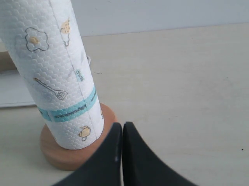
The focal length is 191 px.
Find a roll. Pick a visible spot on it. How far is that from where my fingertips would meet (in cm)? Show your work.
Where the fingertips would meet: pixel (123, 135), depth: about 12.0 cm
Roll: pixel (54, 74), depth: about 18.7 cm
Ahead = object depth - fingertip depth = 18.7 - 12.0 = 6.7 cm
Right of the fingertips: about -6.6 cm
Down from the fingertips: about -4.3 cm
Total distance = sqrt(ahead^2 + right^2 + down^2) = sqrt(6.7^2 + (-6.6)^2 + (-4.3)^2) = 10.3 cm
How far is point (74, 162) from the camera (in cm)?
26.9
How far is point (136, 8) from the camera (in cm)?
61.4
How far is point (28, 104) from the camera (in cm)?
40.8
